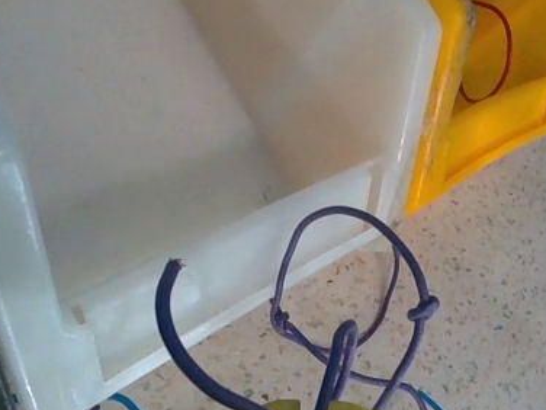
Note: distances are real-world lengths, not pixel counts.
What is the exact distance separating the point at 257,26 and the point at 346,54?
38 mm

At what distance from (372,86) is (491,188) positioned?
0.127 m

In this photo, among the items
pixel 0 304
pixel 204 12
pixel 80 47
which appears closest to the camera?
pixel 0 304

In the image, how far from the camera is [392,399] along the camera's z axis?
0.191 meters

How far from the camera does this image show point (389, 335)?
200mm

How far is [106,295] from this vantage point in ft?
0.376

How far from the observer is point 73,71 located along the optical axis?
17.8 centimetres

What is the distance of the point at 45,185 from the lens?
16.1cm

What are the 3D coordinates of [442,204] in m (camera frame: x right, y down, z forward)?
(0.072, 0.000, 0.238)

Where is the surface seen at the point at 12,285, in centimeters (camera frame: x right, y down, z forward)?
(-4.2, 1.3, 9.3)

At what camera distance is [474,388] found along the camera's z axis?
0.210 m

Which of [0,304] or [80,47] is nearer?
[0,304]

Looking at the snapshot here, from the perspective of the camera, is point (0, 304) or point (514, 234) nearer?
point (0, 304)

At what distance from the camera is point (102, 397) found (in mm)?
119

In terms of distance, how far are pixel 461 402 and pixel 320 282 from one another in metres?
0.072

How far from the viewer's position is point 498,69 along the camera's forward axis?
9.89 inches

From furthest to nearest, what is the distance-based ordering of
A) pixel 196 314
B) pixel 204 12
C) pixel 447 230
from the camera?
pixel 447 230 > pixel 204 12 > pixel 196 314

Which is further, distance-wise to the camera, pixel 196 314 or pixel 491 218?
pixel 491 218

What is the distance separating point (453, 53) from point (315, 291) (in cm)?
8.9

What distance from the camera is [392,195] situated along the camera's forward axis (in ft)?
0.555

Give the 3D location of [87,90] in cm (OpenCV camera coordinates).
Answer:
(-5.7, -3.5, 17.8)

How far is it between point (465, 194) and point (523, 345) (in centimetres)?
6.9
